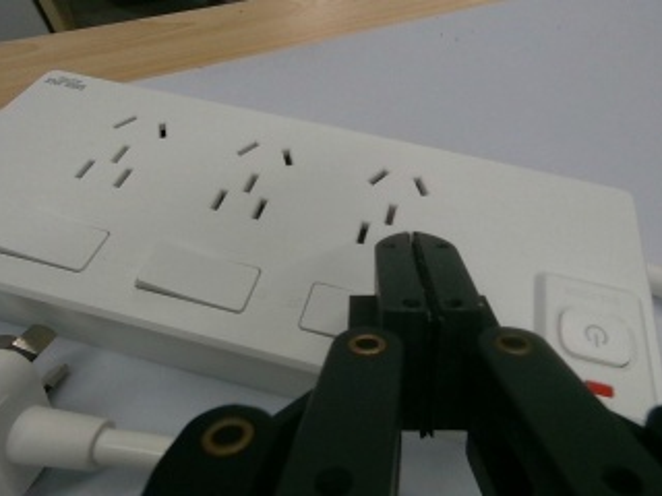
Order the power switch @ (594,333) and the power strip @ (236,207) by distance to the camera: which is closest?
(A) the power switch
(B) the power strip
A
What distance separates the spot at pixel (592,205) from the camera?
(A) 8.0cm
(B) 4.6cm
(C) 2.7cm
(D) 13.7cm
D
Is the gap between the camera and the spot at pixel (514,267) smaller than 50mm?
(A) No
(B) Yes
A
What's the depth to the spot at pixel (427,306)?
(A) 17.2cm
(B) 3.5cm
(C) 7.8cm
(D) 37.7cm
C
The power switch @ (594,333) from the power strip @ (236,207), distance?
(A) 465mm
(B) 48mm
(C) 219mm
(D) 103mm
D
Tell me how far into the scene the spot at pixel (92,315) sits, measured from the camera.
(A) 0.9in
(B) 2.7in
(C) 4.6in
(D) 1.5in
C
